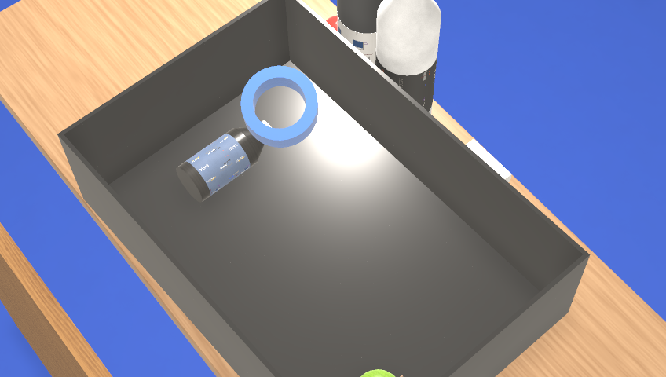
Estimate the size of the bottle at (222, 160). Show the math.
Real size ≈ 12.4 cm
Opposite edges: (185, 187), (254, 138)
Size in the image = √((254 − 185)² + (187 − 138)²) = 85 px
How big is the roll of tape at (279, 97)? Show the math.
Real size ≈ 11.7 cm
Opposite edges: (279, 66), (279, 147)
Size in the image = 147 − 66 = 81 px
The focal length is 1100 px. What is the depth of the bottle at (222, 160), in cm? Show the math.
Depth = focal length × real size / size in the image = 1100 × 12.4 / 85 = 160.5 cm
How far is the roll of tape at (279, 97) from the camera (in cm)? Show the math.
Depth = focal length × real size / size in the image = 1100 × 11.7 / 81 = 158.9 cm
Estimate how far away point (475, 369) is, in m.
1.37
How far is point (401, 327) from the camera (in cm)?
151.6
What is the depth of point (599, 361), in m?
1.49
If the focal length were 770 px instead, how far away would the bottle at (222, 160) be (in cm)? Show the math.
Depth = focal length × real size / size in the image = 770 × 12.4 / 85 = 112.3 cm
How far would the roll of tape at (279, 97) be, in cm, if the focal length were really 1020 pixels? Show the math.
Depth = focal length × real size / size in the image = 1020 × 11.7 / 81 = 147.3 cm
